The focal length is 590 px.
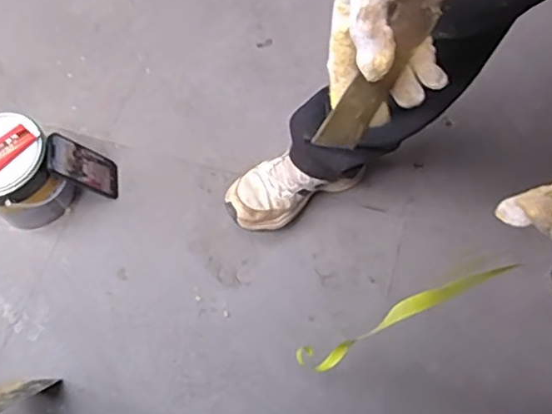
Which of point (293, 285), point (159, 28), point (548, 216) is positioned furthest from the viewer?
point (159, 28)

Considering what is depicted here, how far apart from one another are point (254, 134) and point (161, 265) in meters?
0.304

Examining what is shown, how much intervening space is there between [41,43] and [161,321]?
66.2 centimetres

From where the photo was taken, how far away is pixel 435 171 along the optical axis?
43.39 inches

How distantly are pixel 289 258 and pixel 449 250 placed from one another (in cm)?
27.1

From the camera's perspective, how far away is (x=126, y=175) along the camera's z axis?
43.72 inches

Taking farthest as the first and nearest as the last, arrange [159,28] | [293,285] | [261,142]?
1. [159,28]
2. [261,142]
3. [293,285]

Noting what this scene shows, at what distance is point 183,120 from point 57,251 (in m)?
0.342

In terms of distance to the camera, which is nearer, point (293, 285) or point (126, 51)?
point (293, 285)

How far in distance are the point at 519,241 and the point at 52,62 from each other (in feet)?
3.177

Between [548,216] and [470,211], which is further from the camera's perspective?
[470,211]

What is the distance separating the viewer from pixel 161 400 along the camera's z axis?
3.084 feet

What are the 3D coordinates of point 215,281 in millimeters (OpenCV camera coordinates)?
(-105, 126, 1022)

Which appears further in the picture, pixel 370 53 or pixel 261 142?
pixel 261 142

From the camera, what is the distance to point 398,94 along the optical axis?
49.2 cm

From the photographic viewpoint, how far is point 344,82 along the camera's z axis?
1.568 feet

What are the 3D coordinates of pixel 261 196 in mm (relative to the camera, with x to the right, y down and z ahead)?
(-25, -19, 967)

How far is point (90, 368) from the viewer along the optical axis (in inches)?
38.00

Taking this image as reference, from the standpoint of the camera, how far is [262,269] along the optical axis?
1.025 meters

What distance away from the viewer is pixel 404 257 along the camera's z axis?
1.014 meters

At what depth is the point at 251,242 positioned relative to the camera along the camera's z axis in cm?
104.5

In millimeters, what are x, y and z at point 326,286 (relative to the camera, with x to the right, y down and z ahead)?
(85, 133, 1004)

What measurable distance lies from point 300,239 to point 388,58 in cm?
64.8
